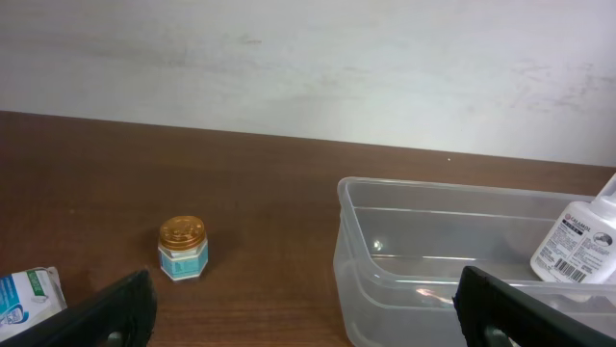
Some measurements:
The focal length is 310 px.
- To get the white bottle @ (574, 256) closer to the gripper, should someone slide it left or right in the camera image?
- left
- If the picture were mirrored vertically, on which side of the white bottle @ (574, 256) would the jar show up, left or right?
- left
